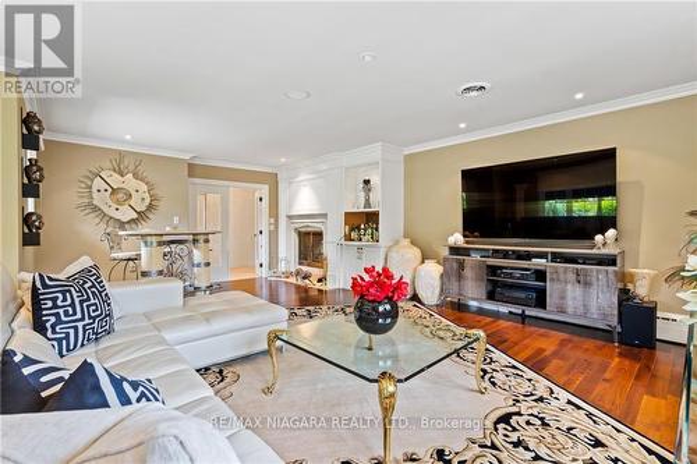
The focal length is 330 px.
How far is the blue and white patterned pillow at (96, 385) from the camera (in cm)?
79.1
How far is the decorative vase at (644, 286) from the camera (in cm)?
315.2
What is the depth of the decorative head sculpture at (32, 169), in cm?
277.5
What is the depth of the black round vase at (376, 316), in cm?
209.2
